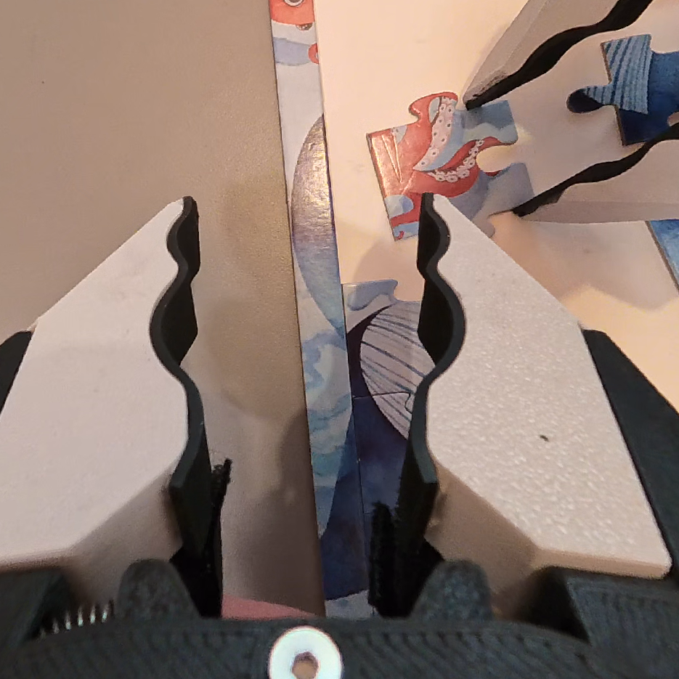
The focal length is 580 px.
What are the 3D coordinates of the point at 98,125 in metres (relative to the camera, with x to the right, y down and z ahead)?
(-0.072, -0.065, 0.163)

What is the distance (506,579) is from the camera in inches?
2.77

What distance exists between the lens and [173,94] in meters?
0.165

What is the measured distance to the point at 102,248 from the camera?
166 millimetres

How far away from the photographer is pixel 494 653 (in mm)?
55

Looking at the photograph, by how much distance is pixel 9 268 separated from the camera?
0.163 m

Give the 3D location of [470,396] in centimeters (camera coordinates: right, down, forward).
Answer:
(1.7, 0.7, 8.3)

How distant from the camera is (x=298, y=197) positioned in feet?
0.567

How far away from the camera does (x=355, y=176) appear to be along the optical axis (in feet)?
0.573

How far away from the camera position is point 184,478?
72 millimetres

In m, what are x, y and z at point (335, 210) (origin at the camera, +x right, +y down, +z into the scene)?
(-0.002, -0.041, 0.175)

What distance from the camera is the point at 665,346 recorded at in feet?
0.630
